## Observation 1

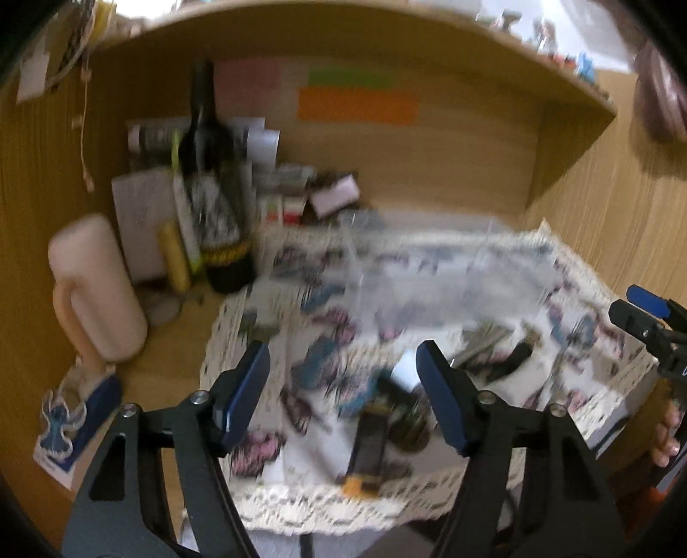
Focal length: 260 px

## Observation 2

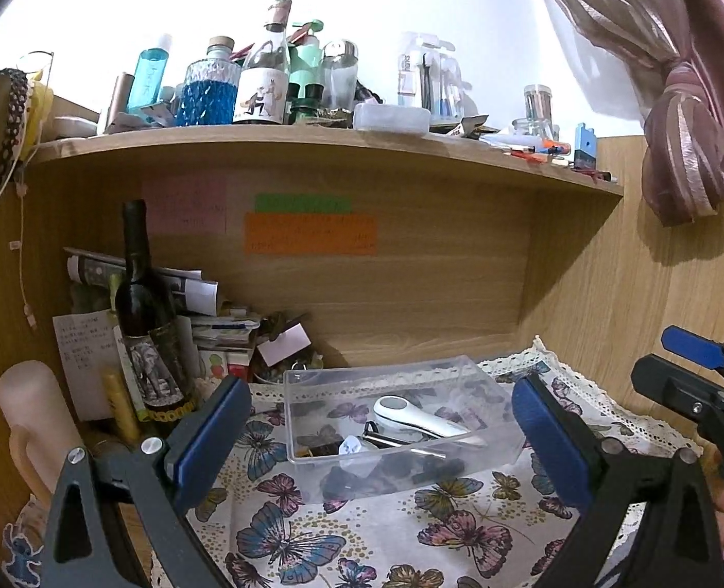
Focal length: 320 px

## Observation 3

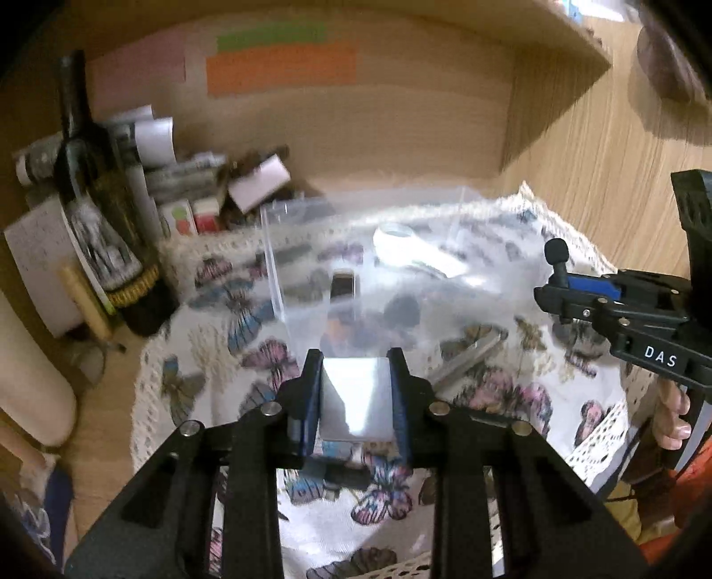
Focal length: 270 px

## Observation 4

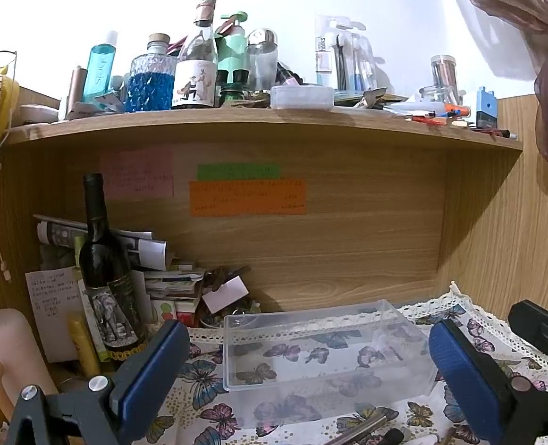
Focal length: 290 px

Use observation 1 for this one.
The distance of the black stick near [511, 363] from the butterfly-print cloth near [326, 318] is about 194mm.
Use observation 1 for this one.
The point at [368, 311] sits 280mm from the camera.
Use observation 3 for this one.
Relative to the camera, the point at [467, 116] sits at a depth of 379mm.
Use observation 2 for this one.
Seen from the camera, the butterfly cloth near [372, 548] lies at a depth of 210mm.
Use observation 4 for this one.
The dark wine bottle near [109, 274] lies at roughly 306mm from the camera.
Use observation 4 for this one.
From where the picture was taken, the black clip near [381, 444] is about 205mm away.
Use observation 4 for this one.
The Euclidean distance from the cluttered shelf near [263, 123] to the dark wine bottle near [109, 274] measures 248mm.
